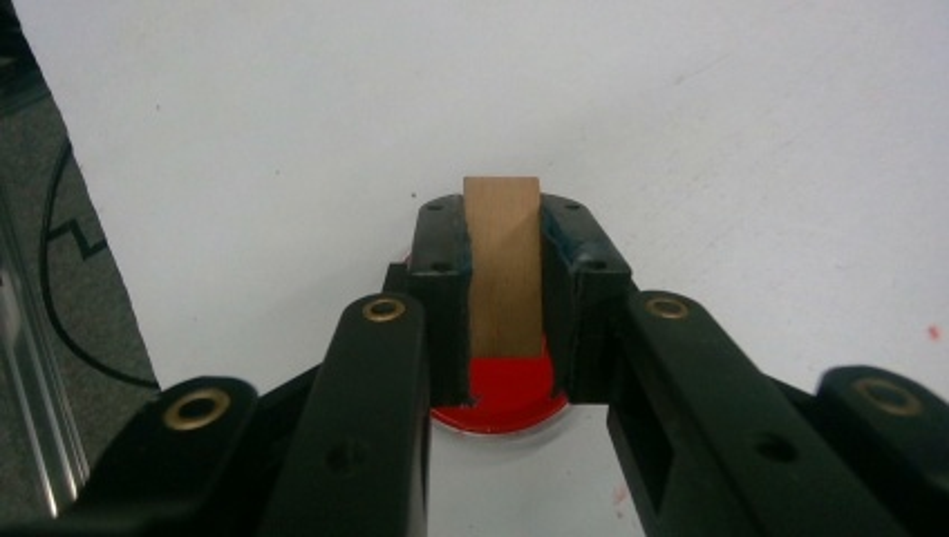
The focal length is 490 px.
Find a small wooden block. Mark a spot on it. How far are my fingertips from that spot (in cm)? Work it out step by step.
Where the fingertips would meet: pixel (496, 247), depth ≈ 10.8 cm
Small wooden block: pixel (502, 198), depth ≈ 10.3 cm
Ahead = object depth - fingertip depth = 10.3 - 10.8 = -0.5 cm
Right of the fingertips ≈ 0.1 cm
Down from the fingertips ≈ -1.0 cm
Distance = √(ahead² + right² + down²) = √((-0.5)² + 0.1² + (-1.0)²) = 1.1 cm
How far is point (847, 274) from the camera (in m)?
0.18
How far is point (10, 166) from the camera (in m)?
1.19
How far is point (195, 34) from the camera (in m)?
0.23
